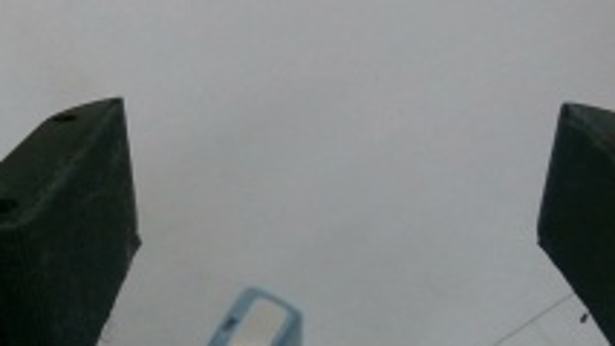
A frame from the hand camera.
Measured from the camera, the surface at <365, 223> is twenty-one centimetres away.
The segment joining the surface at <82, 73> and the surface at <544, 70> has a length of eighteen centimetres.
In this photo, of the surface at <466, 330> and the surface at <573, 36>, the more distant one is the surface at <573, 36>.
